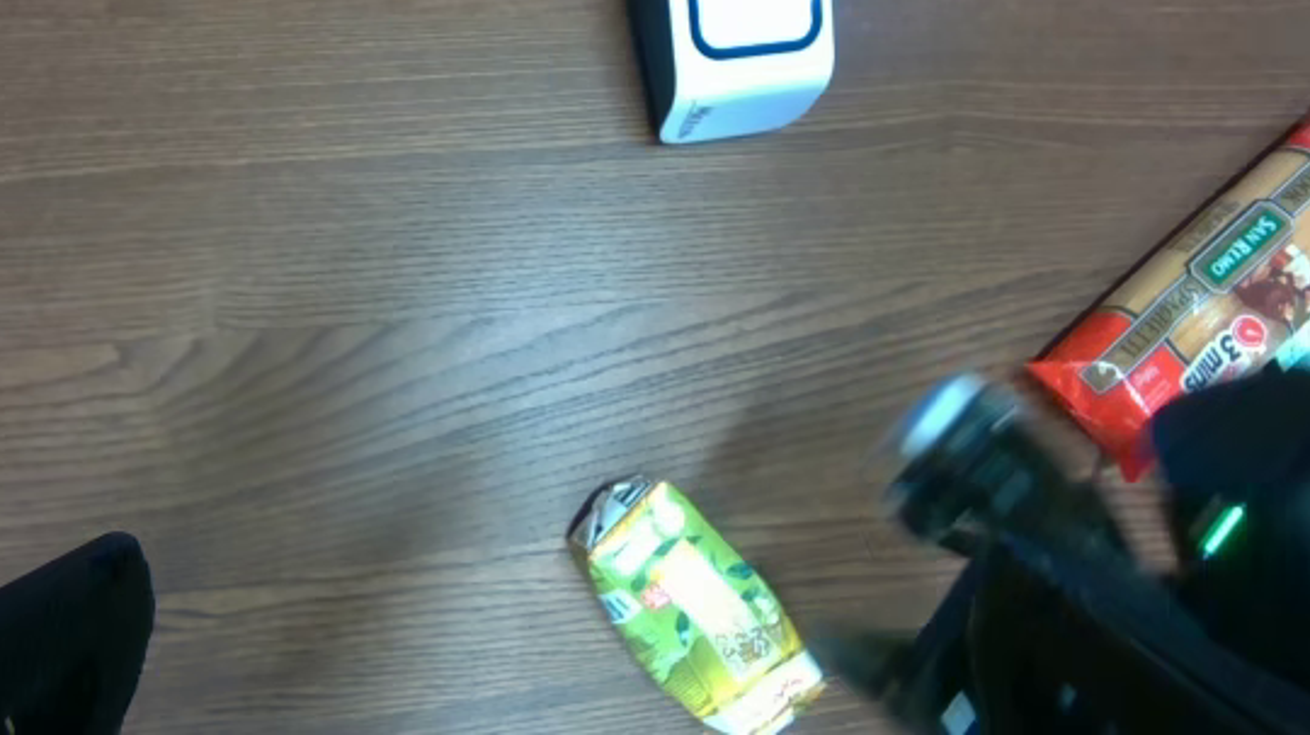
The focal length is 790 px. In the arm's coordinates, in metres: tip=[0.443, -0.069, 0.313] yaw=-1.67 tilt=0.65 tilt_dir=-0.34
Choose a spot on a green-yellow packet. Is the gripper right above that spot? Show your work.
Green-yellow packet: at (697, 614)
Going straight down, the gripper lands at: (435, 469)
Offset right in the picture: about 0.119 m
Offset up in the picture: about -0.062 m
Picture right, in the arm's axes = (cos(yaw), sin(yaw)) = (cos(-1.67), sin(-1.67)) = (-0.099, -0.995)
Picture up, in the arm's axes = (-sin(yaw), cos(yaw)) = (0.995, -0.099)
Move = offset right * picture right + offset up * picture up = 0.119 * (-0.099, -0.995) + (-0.062) * (0.995, -0.099) = (-0.073, -0.112) m
Target = tip + move = (0.443, -0.069) + (-0.073, -0.112) = (0.370, -0.181) m
Length of the move = sqrt((-0.073)^2 + (-0.112)^2) = 0.134 m
Lined up (within 0.02 m)? 0.134 >= 0.02, so no
